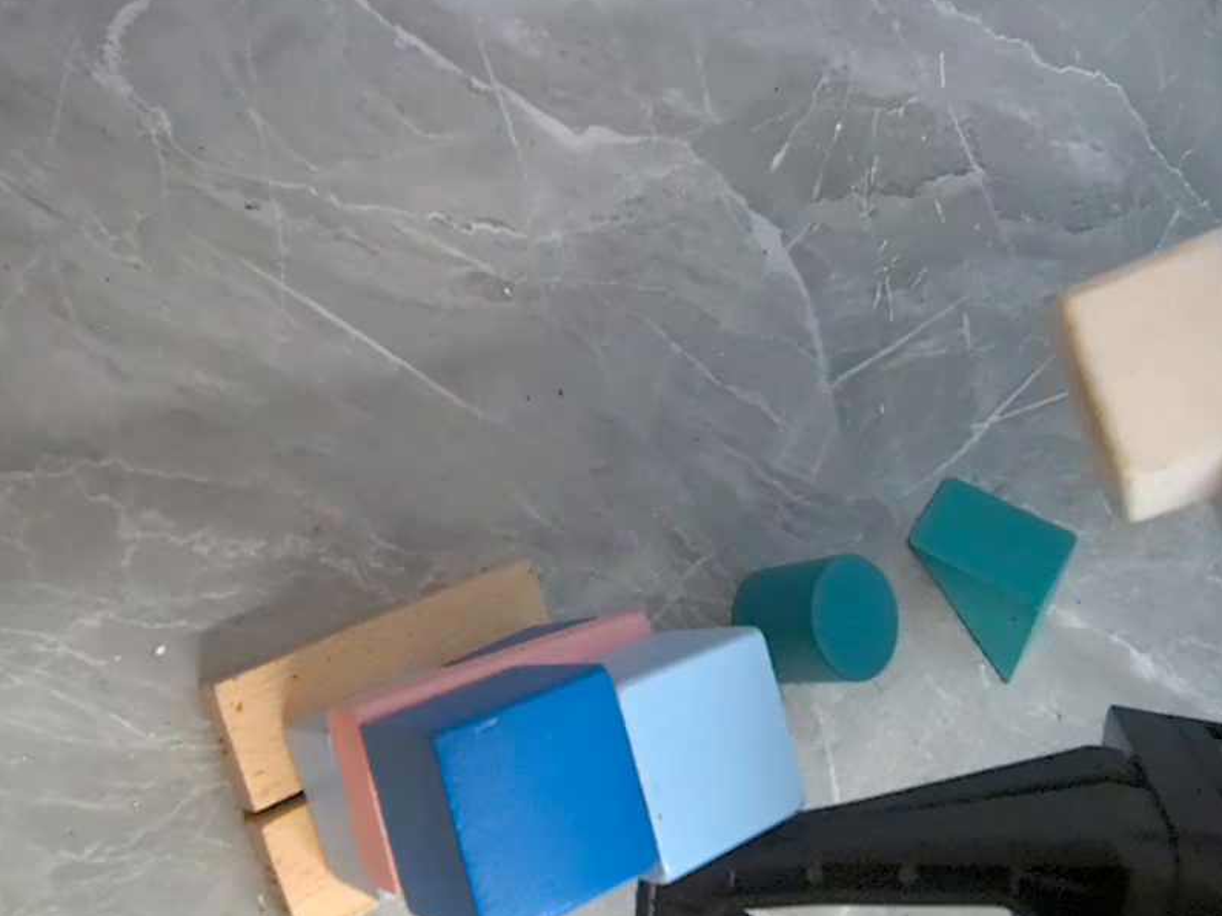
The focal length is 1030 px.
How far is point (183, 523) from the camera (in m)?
0.214
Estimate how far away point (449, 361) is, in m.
0.247
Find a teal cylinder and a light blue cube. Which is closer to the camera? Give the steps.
Teal cylinder: at (826, 615), depth ≈ 25.3 cm
Light blue cube: at (703, 716), depth ≈ 15.8 cm
Compare the depths: 15.8 < 25.3
Answer: light blue cube
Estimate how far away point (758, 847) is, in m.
0.168
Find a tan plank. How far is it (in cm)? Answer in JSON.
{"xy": [323, 902], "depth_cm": 20.4}
